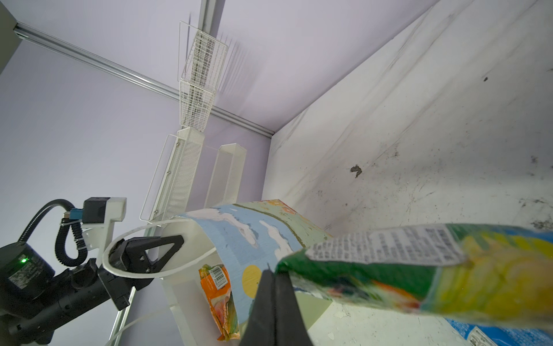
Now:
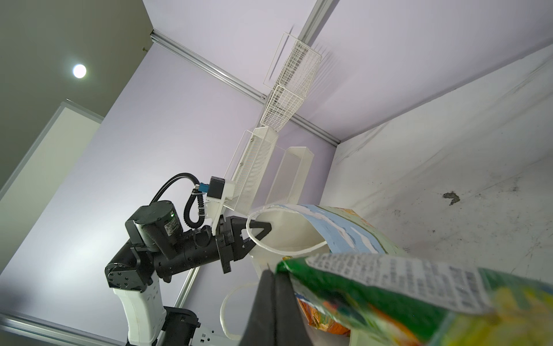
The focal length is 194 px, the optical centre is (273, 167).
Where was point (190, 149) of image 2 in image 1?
[99, 166]
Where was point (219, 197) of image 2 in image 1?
[101, 221]
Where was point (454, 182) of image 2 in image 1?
[357, 156]
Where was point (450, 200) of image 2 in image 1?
[355, 173]
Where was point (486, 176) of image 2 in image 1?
[377, 146]
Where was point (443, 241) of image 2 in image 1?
[353, 212]
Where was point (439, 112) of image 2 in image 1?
[343, 93]
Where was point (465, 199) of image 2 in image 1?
[365, 170]
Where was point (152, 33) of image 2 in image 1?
[17, 27]
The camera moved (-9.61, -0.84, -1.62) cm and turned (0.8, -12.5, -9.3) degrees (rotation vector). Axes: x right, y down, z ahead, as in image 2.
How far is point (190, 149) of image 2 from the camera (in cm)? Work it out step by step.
Same point in image 1: (99, 166)
Lens distortion: small
With the camera's turn undone = (99, 166) rotated by (-0.8, 12.5, 9.3) degrees = (165, 148)
Parallax in x = 165 - 190 = -25 px
Pixels from centre = 165 - 273 = -108 px
Depth = (focal length * move right - pixels from centre * move ahead) / parallax = (194 * (-9.61) - (-108) * (-1.62)) / (-25) = (-1864.34 - 174.96) / (-25) = -2039.3 / (-25) = 81.6 cm
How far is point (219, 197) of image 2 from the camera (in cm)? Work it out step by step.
Same point in image 1: (101, 221)
Lens distortion: small
With the camera's turn undone = (101, 221) rotated by (-0.8, 12.5, 9.3) degrees = (159, 194)
Parallax in x = 159 - 219 = -60 px
Pixels from centre = 159 - 273 = -114 px
Depth = (focal length * move right - pixels from centre * move ahead) / parallax = (194 * (-9.61) - (-114) * (-1.62)) / (-60) = (-1864.34 - 184.68) / (-60) = -2049.02 / (-60) = 34.2 cm
